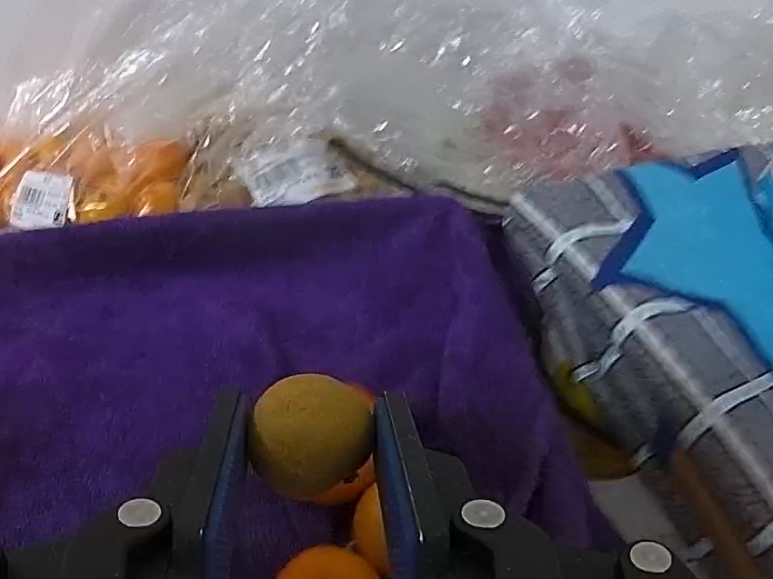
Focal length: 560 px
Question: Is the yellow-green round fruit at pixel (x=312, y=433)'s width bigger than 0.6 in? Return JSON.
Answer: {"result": true}

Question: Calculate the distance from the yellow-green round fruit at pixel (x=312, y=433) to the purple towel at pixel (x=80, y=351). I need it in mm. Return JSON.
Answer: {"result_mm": 177}

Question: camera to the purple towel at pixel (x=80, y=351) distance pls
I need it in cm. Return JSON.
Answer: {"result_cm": 24.5}

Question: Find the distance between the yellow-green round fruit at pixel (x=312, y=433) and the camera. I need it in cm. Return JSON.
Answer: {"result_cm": 10.5}

